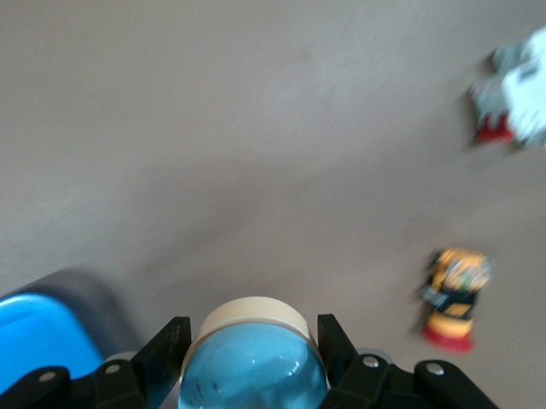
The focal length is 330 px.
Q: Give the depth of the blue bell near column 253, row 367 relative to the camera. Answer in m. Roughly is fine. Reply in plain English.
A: Relative to the camera, the blue bell near column 253, row 367 sits at a depth of 0.12 m.
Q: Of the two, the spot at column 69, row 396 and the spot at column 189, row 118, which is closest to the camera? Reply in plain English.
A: In the depth comparison of the spot at column 69, row 396 and the spot at column 189, row 118, the closer one is the spot at column 69, row 396.
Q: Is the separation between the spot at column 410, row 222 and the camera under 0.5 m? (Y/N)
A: Y.
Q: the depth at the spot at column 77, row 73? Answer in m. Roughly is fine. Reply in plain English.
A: From where the picture was taken, the spot at column 77, row 73 is about 0.24 m away.
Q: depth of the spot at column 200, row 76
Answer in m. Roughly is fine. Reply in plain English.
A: In camera coordinates, the spot at column 200, row 76 has a depth of 0.24 m.
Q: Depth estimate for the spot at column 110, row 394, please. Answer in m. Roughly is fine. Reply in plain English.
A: The distance from the camera to the spot at column 110, row 394 is 0.09 m.
